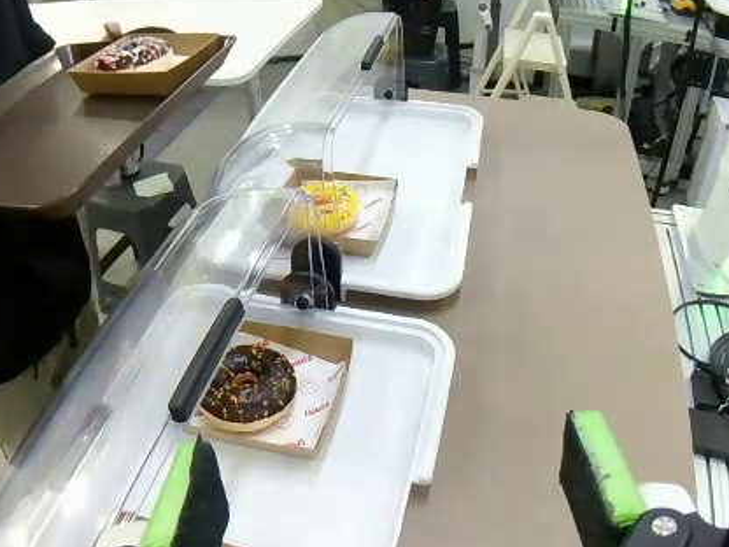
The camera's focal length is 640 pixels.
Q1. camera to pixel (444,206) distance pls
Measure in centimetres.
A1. 80.8

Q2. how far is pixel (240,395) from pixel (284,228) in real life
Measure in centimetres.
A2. 15.7

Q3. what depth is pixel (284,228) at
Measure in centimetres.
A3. 50.7

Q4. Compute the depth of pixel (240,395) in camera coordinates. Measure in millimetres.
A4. 549

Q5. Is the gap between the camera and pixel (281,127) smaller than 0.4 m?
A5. Nope

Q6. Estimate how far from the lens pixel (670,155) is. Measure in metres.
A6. 2.381

